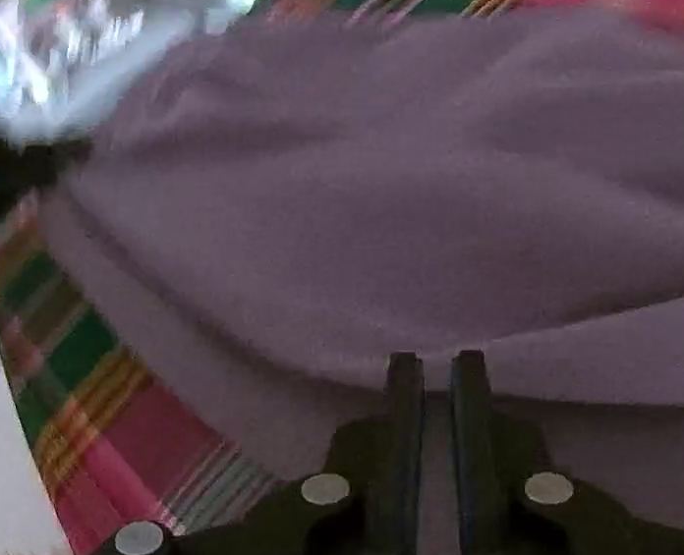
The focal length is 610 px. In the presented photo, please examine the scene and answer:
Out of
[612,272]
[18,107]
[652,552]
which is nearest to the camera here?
[652,552]

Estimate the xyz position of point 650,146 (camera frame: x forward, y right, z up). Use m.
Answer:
(0.167, 0.095, 0.040)

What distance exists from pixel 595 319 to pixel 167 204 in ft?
0.564

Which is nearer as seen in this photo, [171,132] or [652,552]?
[652,552]

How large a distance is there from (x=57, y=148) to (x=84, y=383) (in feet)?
0.427

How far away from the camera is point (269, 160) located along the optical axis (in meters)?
0.232

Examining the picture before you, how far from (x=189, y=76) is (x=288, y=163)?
9.3 cm

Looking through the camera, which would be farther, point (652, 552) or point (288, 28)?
point (288, 28)

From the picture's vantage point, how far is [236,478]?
6.92 inches

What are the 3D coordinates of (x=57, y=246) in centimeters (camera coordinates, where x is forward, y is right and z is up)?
(27.3, -14.0, 1.2)

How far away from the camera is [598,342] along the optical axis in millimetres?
143

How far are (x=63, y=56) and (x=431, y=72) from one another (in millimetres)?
874

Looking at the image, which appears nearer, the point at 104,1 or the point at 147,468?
the point at 147,468

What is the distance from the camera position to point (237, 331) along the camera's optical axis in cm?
19.6

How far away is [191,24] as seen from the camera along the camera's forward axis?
84.7 centimetres

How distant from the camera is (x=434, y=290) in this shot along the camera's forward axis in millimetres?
176

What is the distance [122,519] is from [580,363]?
15.0 cm

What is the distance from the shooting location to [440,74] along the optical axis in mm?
235

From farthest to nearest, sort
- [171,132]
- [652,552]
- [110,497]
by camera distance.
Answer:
[171,132]
[110,497]
[652,552]

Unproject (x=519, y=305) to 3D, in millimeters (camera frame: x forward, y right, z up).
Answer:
(166, 50, -9)

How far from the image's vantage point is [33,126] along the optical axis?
77.9 cm

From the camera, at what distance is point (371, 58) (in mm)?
257
